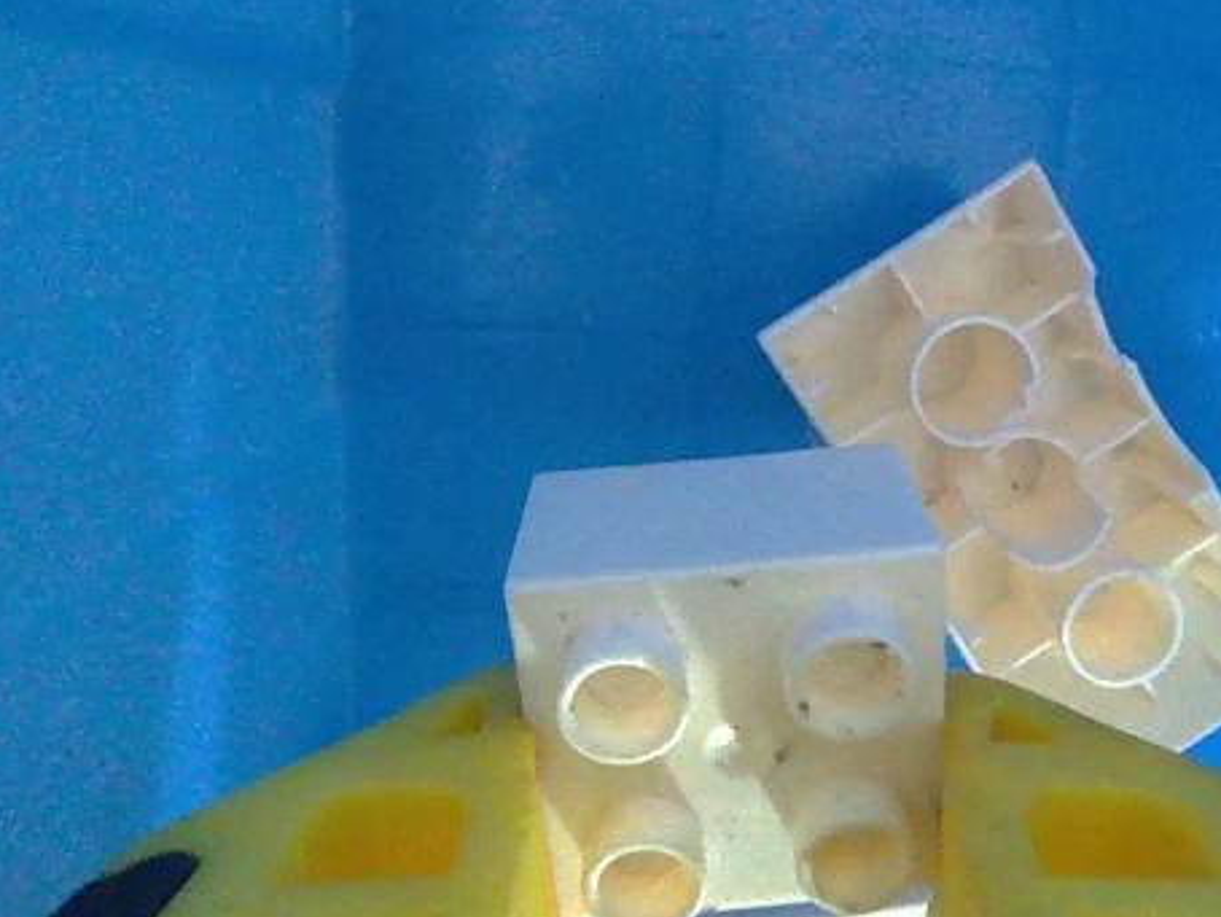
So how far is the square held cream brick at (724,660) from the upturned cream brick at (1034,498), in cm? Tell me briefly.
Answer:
Straight line: 4.8 centimeters.
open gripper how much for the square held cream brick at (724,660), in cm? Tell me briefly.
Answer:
roughly 2.9 centimeters
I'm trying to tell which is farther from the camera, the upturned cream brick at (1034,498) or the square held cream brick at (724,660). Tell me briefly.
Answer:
The upturned cream brick is the farther one.
